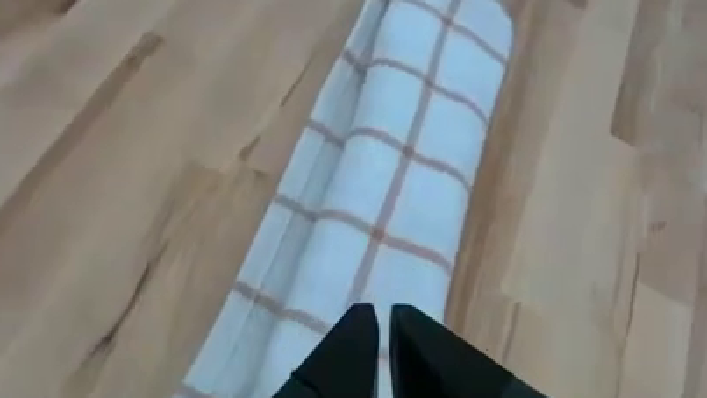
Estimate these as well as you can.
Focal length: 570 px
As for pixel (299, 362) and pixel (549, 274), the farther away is pixel (549, 274).
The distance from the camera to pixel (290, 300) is 0.310 m.
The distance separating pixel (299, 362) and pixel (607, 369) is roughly 0.196 m.
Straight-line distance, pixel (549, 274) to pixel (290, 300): 0.172 m.
